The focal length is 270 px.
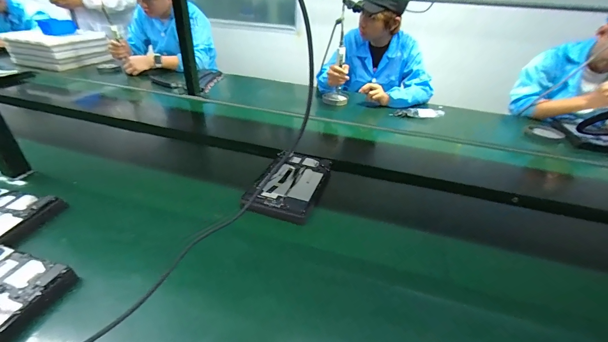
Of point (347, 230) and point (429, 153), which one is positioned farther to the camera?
point (429, 153)

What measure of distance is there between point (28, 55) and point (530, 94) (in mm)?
2531

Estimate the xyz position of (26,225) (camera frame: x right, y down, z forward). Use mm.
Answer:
(-521, 103, 513)

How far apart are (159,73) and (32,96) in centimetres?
101.0

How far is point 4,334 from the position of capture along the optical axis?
0.361 meters

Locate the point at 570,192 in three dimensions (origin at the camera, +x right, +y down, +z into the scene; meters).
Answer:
(0.912, 0.074, 0.937)

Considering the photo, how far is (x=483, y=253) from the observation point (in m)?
0.522

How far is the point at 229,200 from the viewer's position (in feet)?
2.051

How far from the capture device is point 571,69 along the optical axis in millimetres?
1071

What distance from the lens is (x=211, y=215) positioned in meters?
0.587

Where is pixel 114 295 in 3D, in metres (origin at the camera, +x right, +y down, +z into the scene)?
(-0.304, 0.199, 0.438)

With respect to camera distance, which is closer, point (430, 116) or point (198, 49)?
point (430, 116)

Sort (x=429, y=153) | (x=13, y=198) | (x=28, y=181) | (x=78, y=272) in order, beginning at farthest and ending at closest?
(x=429, y=153)
(x=28, y=181)
(x=13, y=198)
(x=78, y=272)

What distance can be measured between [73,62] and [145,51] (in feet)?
1.334

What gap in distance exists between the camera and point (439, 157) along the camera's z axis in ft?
3.008

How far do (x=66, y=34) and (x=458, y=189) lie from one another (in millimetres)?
2128

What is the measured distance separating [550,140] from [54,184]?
5.063 ft

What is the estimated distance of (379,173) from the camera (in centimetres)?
80.8

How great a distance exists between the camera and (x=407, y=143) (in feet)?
3.495

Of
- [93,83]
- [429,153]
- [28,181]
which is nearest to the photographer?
[28,181]

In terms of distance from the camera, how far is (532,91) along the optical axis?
119.9cm

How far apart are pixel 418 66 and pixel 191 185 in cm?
115.7

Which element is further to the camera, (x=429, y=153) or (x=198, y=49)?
(x=198, y=49)
